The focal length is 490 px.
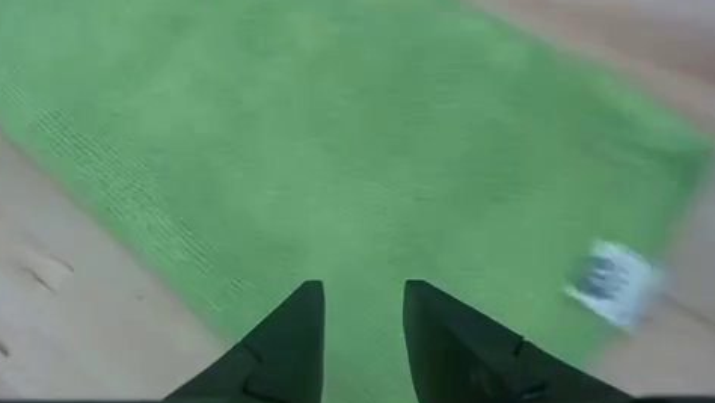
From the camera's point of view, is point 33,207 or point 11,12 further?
point 11,12

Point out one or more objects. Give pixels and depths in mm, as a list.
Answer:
- towel (285,106): 192 mm

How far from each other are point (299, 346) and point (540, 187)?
0.125 m

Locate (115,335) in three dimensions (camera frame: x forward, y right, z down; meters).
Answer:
(0.164, -0.085, 0.047)

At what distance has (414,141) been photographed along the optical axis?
0.183m

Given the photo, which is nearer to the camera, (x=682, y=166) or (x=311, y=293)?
(x=311, y=293)

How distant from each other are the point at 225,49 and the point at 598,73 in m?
0.145

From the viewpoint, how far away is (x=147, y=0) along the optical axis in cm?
21.8

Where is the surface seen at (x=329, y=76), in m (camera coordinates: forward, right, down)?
(0.196, -0.012, -0.049)

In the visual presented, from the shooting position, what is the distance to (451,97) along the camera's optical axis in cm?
18.8

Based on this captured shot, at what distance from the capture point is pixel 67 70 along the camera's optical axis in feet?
0.683

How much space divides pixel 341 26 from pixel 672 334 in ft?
0.520

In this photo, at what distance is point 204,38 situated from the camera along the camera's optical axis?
20.8 cm

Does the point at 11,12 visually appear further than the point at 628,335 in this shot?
Yes

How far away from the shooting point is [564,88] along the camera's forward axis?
18.6cm

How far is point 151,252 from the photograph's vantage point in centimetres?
17.4

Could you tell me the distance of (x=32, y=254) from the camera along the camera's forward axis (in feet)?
0.583
